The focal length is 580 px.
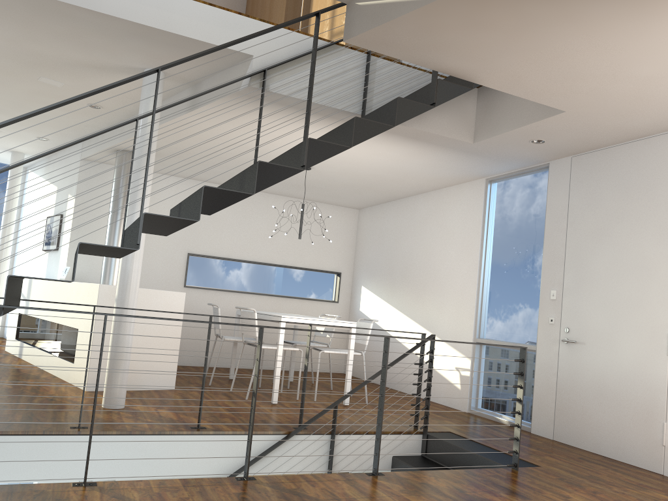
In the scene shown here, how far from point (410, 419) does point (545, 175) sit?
7.63 feet

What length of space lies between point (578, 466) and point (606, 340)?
95cm

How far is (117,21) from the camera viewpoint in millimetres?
3461

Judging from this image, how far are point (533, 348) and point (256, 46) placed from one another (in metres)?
3.12

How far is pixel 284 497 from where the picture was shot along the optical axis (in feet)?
8.11

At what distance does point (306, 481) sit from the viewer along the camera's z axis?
2.74 meters

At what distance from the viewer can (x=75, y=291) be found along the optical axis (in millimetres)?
5002

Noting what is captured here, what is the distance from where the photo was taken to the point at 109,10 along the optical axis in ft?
11.1

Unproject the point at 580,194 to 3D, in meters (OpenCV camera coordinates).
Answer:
(1.88, -0.55, 4.41)

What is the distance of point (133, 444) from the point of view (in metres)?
3.37

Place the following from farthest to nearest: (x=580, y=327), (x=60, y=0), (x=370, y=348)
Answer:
1. (x=370, y=348)
2. (x=580, y=327)
3. (x=60, y=0)

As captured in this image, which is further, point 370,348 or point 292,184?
point 370,348

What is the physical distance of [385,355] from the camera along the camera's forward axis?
3005 mm

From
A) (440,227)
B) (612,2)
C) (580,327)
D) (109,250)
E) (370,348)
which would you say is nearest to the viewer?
(612,2)

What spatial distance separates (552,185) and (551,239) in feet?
1.45

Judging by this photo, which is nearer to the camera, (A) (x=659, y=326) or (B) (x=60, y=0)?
(B) (x=60, y=0)

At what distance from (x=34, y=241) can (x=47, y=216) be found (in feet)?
1.76

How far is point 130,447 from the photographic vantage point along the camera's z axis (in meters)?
3.37

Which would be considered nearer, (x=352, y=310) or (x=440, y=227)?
(x=440, y=227)

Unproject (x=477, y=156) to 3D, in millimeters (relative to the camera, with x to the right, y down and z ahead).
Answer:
(1193, -906, 4819)

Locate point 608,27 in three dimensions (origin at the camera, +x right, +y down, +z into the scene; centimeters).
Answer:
(124, -107, 261)

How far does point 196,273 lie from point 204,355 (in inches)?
38.9

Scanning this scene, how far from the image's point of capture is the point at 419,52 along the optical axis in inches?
119
